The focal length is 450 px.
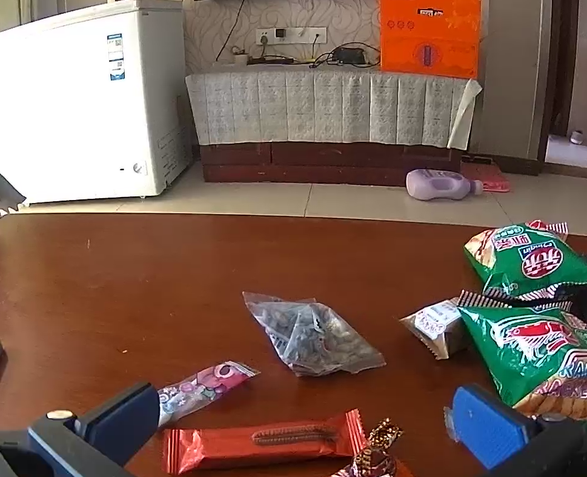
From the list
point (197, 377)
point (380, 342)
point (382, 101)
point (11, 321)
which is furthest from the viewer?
point (382, 101)

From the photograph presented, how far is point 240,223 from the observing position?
550 mm

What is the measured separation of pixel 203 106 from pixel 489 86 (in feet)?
4.482

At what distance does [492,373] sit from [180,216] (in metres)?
0.429

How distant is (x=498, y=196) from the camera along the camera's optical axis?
184.5 cm

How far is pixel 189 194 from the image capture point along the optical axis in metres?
1.919

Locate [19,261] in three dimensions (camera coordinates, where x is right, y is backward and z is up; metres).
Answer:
(-0.343, -0.490, -0.021)

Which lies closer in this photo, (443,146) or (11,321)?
(11,321)

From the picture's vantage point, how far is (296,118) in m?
1.858

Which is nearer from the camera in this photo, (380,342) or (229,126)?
(380,342)

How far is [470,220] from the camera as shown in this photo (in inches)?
63.83

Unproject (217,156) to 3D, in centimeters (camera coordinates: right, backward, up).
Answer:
(-33.9, -198.8, 37.2)

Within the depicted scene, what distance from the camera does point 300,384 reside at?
306mm

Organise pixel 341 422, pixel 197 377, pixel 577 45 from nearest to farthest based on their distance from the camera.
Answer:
pixel 341 422
pixel 197 377
pixel 577 45

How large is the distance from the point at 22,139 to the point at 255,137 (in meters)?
1.096

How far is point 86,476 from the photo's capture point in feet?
0.224

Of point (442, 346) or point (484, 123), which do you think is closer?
point (442, 346)

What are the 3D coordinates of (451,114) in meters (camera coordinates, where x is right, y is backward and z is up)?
(0.641, -1.735, 0.520)

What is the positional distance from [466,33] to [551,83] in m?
0.755

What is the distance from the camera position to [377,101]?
176.6 cm

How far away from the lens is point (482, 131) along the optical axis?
2117 mm

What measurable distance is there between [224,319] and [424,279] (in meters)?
0.195

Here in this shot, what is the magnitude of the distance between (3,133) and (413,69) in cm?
185.9
